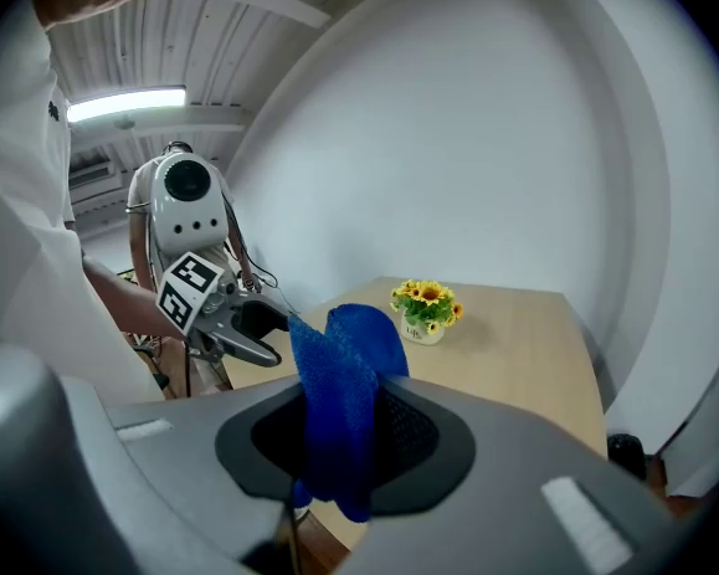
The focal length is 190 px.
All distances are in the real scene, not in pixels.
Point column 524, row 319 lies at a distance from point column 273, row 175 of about 206.4 centimeters.
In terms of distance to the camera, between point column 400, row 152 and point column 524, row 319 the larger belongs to point column 400, row 152.
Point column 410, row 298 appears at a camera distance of 46.7 centimeters.
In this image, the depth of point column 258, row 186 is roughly 175.7 centimeters.
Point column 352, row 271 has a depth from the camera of 123.6 centimeters.
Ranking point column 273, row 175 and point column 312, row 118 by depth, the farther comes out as point column 273, row 175.
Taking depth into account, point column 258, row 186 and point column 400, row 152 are 169.8 centimeters apart.
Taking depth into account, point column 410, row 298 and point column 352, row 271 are 80.1 centimeters apart.
